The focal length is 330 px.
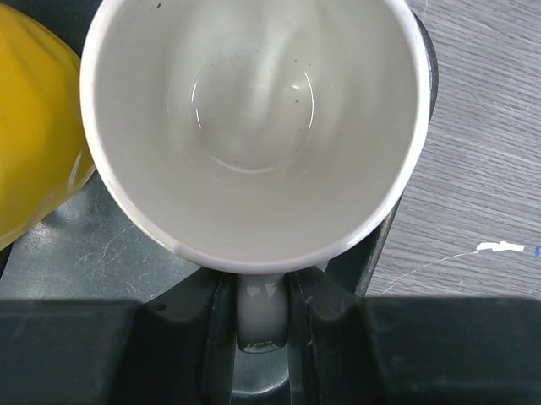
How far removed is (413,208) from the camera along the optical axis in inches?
7.18

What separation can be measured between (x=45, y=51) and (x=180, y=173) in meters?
0.056

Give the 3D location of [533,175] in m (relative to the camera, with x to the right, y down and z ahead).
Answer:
(0.150, -0.018, 0.184)

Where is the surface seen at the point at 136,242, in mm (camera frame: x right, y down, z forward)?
(-66, 19, 170)

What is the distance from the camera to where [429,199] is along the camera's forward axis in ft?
0.596

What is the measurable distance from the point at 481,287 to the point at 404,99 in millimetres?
172

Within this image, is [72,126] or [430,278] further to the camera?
[430,278]

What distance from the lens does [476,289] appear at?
205mm

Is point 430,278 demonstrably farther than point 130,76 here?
Yes

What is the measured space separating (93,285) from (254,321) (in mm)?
113

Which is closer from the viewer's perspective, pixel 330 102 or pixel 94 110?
pixel 94 110

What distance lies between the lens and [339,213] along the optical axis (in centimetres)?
9.7

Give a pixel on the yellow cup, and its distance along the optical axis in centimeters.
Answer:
(33, 126), 8.5 centimeters

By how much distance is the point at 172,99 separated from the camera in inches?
4.93

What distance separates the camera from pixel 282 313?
0.103 m

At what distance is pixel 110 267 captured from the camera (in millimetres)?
173

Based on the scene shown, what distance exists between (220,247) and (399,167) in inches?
2.03

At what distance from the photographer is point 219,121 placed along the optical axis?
14.7cm
